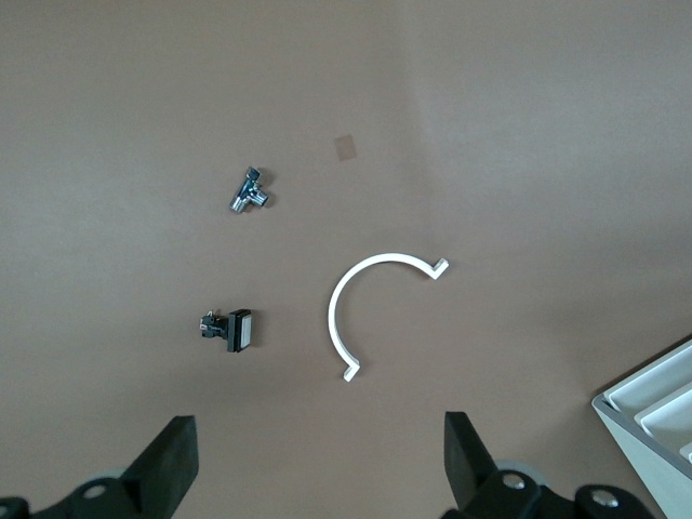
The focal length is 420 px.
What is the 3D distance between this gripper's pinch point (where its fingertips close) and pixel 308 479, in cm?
46.5

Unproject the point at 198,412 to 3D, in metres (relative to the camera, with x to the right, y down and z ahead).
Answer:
(-0.203, 0.199, 0.561)

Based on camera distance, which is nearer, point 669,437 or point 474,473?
point 474,473

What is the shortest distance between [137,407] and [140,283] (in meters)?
0.17

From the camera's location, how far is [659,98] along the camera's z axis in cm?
51.2

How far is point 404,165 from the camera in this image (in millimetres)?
526

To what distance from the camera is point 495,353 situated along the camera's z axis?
1.786ft

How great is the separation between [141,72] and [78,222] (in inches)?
8.19

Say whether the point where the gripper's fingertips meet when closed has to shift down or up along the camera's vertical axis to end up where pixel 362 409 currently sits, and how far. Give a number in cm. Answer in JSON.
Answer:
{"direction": "down", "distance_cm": 13.0}

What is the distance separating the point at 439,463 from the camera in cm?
56.0

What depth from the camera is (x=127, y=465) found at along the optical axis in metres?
0.57

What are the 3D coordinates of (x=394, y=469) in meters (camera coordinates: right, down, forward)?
(0.060, 0.277, 0.562)

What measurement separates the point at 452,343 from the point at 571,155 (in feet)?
0.92

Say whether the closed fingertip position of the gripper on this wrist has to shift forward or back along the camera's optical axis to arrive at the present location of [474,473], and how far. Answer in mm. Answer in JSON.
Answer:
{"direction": "back", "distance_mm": 50}

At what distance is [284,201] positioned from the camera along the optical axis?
0.53m

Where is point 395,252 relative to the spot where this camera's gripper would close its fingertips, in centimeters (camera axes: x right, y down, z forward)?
(6.9, -7.7, 37.2)

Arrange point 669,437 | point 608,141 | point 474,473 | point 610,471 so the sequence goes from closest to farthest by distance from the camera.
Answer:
point 474,473 < point 669,437 < point 608,141 < point 610,471

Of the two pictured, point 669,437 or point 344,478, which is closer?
point 669,437

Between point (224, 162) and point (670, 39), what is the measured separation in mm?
568

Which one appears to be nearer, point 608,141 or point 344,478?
point 608,141

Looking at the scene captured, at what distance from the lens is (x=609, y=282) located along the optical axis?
1.749 feet

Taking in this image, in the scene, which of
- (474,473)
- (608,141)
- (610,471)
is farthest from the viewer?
(610,471)

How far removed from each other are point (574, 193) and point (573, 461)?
1.165ft

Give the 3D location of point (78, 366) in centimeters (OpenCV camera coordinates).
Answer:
(-36.5, 13.7, 55.9)

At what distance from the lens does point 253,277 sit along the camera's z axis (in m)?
0.54

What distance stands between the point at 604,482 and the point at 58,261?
78.4 centimetres

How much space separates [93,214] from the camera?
540 mm
